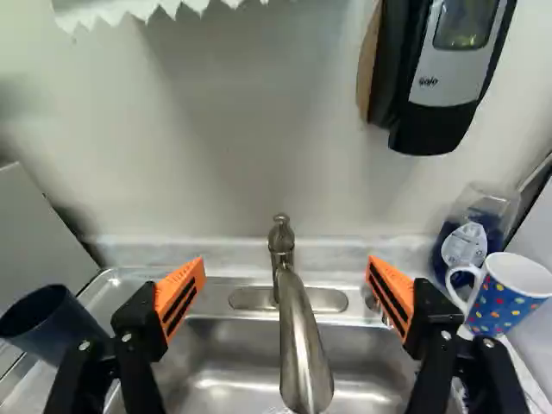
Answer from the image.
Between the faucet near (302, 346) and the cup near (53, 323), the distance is 33.9 centimetres.
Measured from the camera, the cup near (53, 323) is 26.7 centimetres away.
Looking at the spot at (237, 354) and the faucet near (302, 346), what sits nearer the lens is the faucet near (302, 346).
